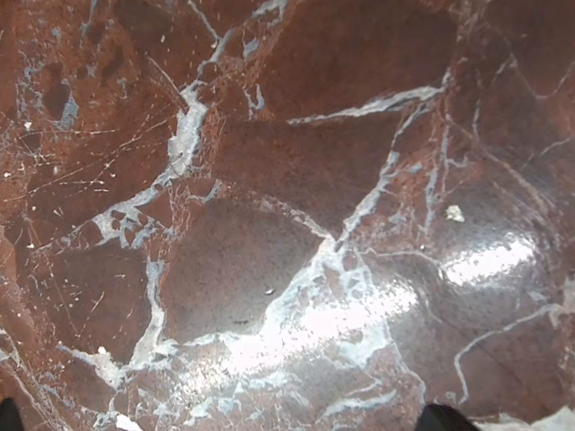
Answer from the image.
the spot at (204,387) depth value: 22.6 centimeters
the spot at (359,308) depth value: 20.2 centimeters
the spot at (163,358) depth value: 22.4 centimeters
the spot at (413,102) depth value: 17.4 centimeters
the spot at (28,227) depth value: 21.3 centimeters
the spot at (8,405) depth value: 8.6 centimeters
